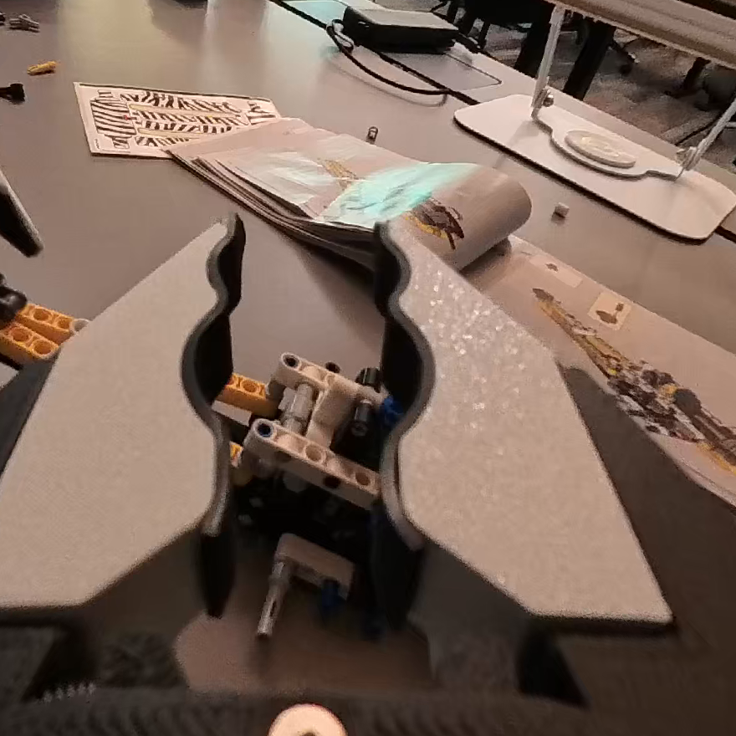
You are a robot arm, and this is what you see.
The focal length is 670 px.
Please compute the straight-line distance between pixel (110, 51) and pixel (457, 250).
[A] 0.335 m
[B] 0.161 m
A

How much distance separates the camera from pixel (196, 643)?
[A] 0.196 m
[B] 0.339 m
A

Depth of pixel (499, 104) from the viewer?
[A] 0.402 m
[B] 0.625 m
B

